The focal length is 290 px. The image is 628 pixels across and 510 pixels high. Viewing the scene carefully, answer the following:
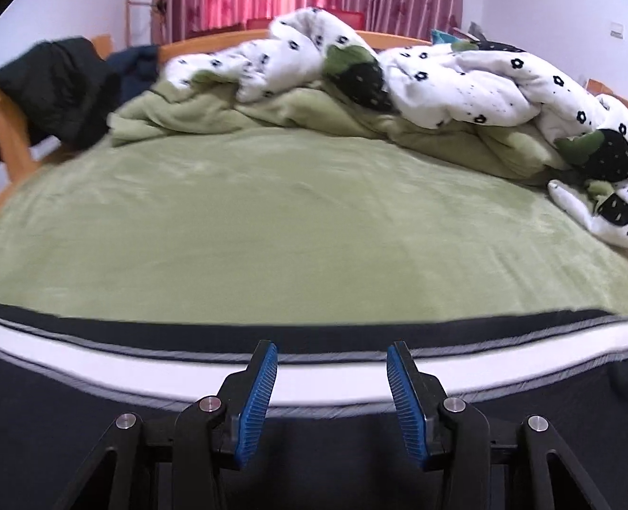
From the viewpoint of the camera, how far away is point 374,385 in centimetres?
18.3

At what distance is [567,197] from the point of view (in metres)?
0.41

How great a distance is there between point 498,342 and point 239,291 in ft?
0.75

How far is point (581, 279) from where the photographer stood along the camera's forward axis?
0.28 meters

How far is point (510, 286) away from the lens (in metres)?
0.27

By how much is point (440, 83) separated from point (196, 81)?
53.0cm

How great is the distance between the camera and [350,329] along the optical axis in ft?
0.72

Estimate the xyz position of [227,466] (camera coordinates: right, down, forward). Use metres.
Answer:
(-0.023, 0.054, 0.059)

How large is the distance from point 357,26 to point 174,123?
1.73 m

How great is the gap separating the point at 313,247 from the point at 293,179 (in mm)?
161

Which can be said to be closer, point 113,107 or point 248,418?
point 248,418

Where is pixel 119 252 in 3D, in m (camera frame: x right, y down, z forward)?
(-0.243, -0.007, 0.307)

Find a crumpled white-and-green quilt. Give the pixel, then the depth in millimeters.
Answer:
(469, 85), 408 millimeters

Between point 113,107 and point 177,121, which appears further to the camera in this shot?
point 113,107

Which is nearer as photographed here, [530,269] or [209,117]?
[530,269]

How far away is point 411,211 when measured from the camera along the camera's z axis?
0.38 m

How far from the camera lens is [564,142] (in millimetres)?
387

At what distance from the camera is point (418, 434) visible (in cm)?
6.6
